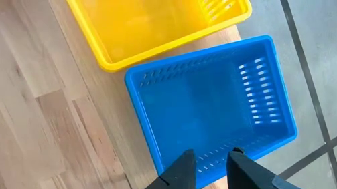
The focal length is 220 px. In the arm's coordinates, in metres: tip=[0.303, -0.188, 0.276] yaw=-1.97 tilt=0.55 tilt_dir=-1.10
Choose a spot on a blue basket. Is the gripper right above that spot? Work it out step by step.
Blue basket: at (207, 100)
Where the gripper would land: (136, 140)
Error right in the image ≈ 0.063 m
Error up in the image ≈ 0.052 m
Image right, in the arm's axes = (cos(yaw), sin(yaw)) = (cos(-1.97), sin(-1.97)) = (-0.389, -0.921)
Image up, in the arm's axes = (-sin(yaw), cos(yaw)) = (0.921, -0.389)
Move = error right * image right + error up * image up = 0.063 * (-0.389, -0.921) + 0.052 * (0.921, -0.389) = (0.023, -0.078) m
Target = tip + move = (0.303, -0.188) + (0.023, -0.078) = (0.326, -0.266) m
Length of the move = sqrt(0.023^2 + (-0.078)^2) = 0.081 m
Lined up (within 0.02 m)? 0.081 >= 0.02, so no
